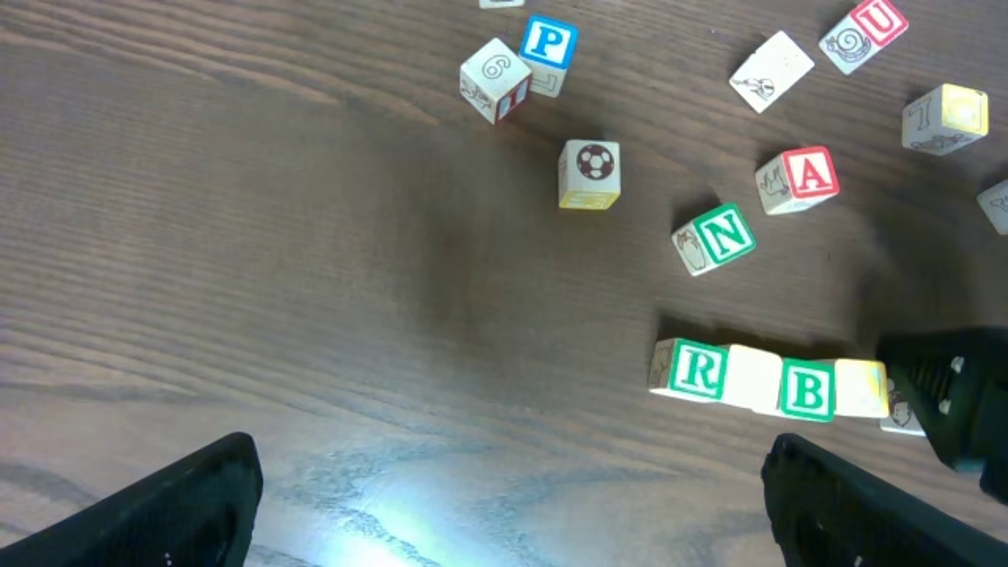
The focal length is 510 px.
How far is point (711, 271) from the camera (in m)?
0.310
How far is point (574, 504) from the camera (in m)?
0.278
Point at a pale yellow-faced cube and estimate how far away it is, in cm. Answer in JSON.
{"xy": [589, 158], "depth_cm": 28.3}
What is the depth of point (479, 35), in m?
0.326
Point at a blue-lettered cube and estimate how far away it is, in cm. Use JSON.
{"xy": [552, 37], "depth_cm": 29.6}
